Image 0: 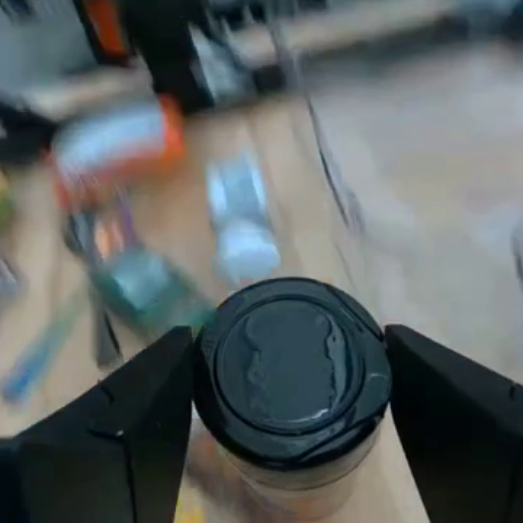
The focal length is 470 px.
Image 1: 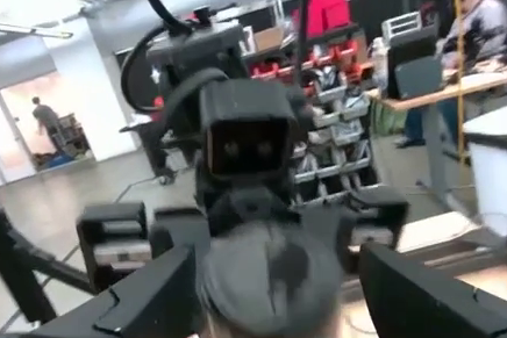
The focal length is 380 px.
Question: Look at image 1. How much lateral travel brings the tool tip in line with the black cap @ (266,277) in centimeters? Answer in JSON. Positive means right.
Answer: {"right_cm": -0.2}

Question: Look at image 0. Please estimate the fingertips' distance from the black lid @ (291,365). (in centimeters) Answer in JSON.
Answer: {"estimate_cm": 0.9}

